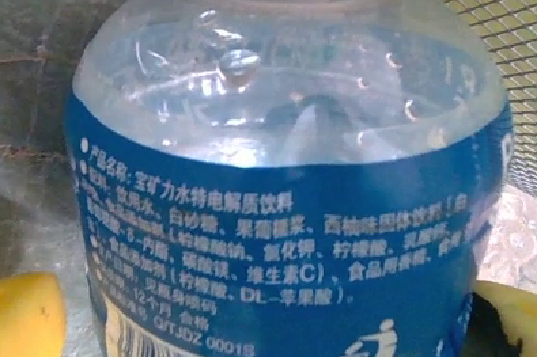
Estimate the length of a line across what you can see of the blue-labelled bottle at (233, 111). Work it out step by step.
True span ≈ 5.8 cm
Edge pixels: (68, 111), (509, 111)
Apparent span = 509 − 68 = 441 px
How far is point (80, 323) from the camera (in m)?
0.112
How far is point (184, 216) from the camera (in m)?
0.058
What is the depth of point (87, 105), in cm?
6.6
